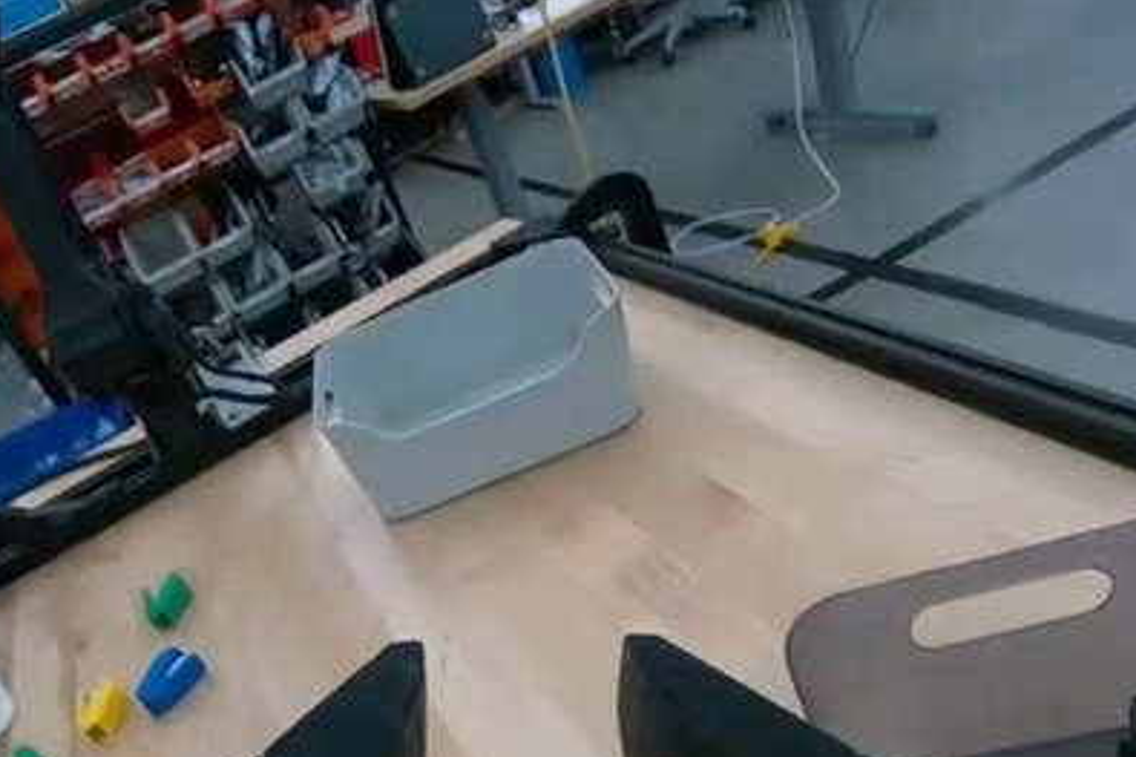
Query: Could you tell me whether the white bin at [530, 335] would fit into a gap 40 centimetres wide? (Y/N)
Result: Y
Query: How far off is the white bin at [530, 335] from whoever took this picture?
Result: 65.5 centimetres
